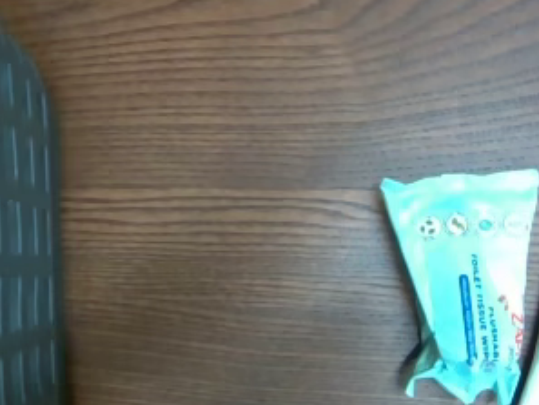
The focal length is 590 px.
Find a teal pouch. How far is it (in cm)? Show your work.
Location: (461, 215)
Opposite edges: (460, 176), (474, 399)
Size in pixels = sqrt((474 - 460)^2 + (399 - 176)^2) = 223 px
True size ≈ 12.0 cm
Depth = focal length * true size / size in pixels = 590 * 12.0 / 223 = 31.7 cm
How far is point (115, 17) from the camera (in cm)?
37.9
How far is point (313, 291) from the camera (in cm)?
35.3
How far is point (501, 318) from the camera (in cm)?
30.6
